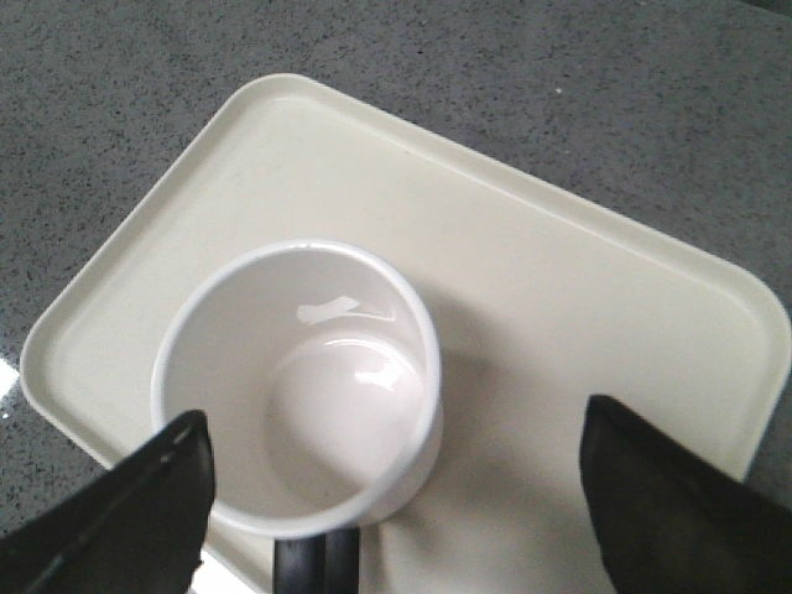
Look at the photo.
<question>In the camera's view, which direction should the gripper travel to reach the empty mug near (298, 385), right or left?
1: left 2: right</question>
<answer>1: left</answer>
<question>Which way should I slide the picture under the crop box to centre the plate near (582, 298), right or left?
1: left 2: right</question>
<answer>1: left</answer>
